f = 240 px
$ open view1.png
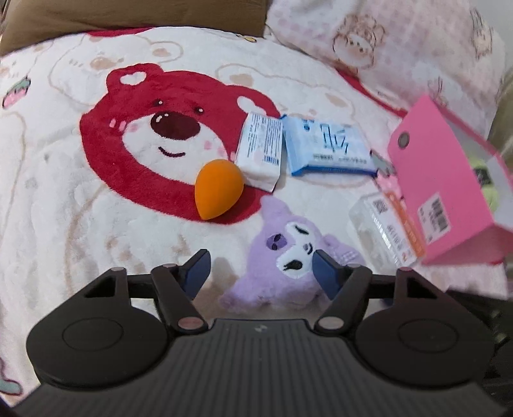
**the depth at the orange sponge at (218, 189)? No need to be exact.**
184 millimetres

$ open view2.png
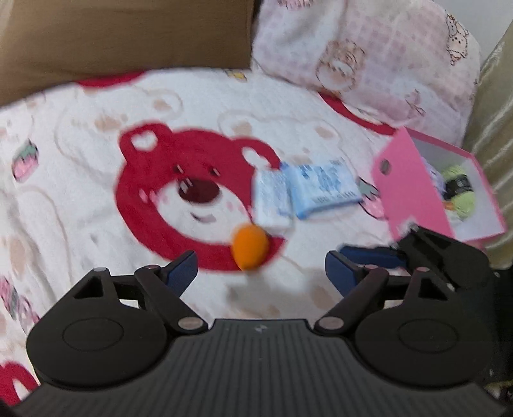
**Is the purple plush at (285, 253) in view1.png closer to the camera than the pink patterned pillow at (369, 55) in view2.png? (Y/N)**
Y

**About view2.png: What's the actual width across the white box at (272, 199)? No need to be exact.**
48 millimetres

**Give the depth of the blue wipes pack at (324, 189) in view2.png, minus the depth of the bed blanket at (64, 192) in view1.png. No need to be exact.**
177 millimetres

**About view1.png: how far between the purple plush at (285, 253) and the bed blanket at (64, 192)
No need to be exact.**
189 millimetres

